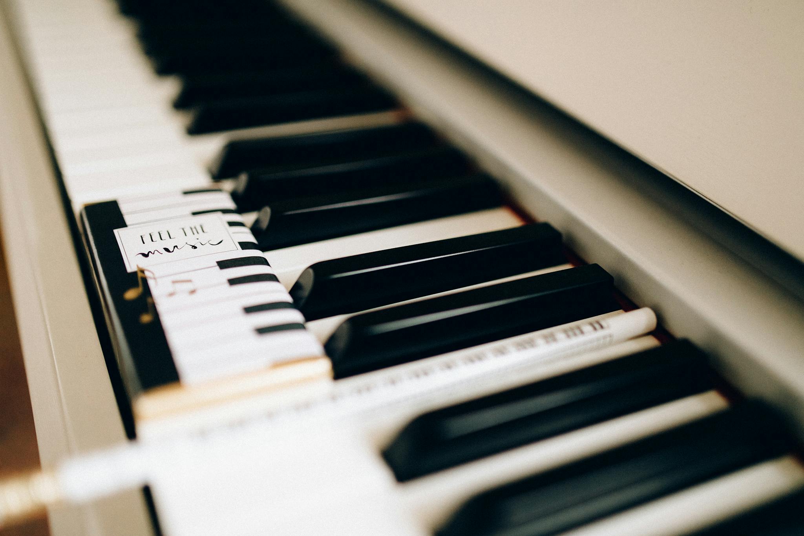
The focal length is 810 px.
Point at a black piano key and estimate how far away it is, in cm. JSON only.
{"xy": [547, 408], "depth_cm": 20.8}
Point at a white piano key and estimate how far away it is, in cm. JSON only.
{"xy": [547, 456], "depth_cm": 20.4}
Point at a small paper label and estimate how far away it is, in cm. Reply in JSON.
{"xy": [174, 239], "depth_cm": 24.7}
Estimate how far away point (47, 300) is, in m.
0.246
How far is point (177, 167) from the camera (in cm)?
30.9
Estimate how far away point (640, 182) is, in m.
0.270
